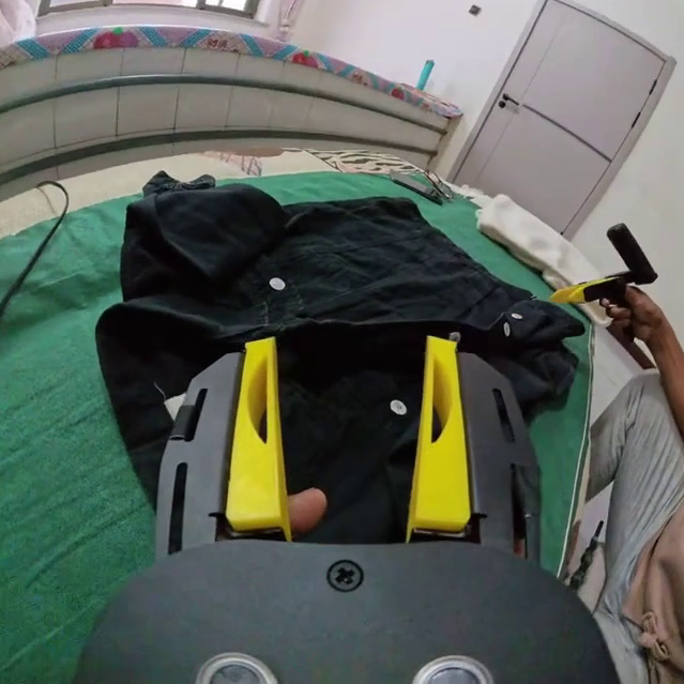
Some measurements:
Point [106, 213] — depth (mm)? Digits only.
351
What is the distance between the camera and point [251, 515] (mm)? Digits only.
63
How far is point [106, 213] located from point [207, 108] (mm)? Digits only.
952
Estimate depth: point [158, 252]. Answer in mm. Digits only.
279
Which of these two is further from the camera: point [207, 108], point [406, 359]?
point [207, 108]
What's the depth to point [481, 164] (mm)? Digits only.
2196
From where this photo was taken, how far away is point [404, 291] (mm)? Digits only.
436
